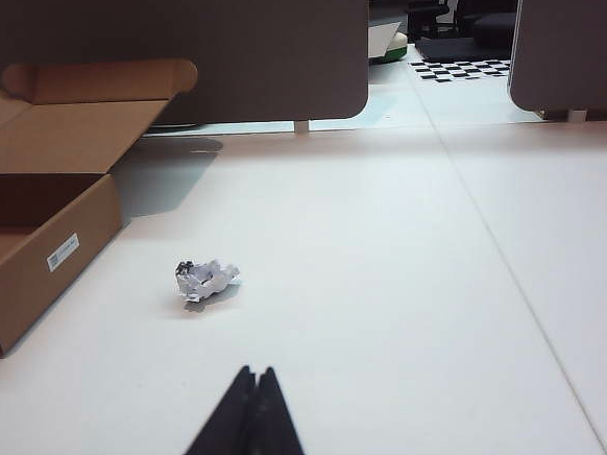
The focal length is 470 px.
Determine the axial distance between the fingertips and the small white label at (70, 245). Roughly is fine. 0.26 m
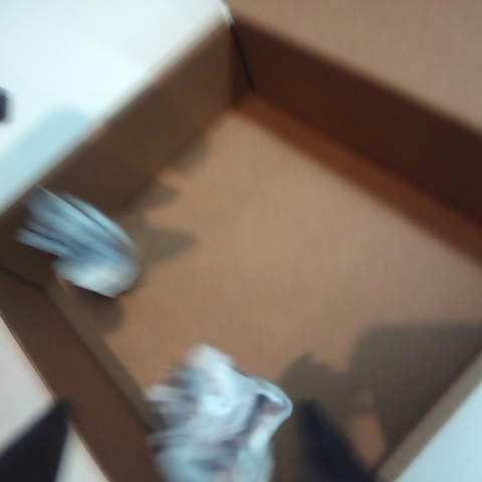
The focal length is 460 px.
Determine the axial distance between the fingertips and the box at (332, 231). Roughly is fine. 0.15 m
